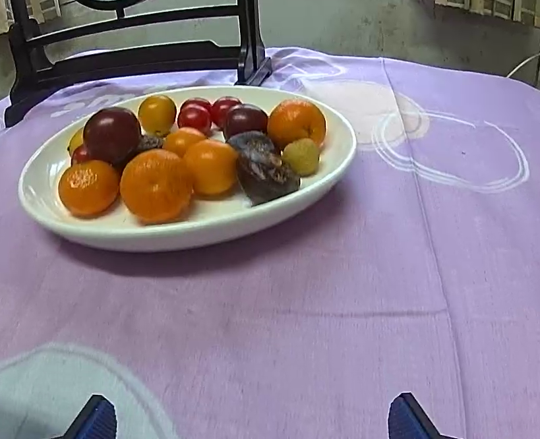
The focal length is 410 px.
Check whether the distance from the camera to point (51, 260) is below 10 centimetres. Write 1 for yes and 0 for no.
0
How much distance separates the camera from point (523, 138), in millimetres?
Roughly 359 millimetres.
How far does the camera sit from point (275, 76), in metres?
About 0.516 metres from the camera.
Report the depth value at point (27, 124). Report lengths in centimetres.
45.6 centimetres or so.
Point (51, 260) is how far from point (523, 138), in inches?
About 17.2 inches.
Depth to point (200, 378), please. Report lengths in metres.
About 0.169 metres from the camera.
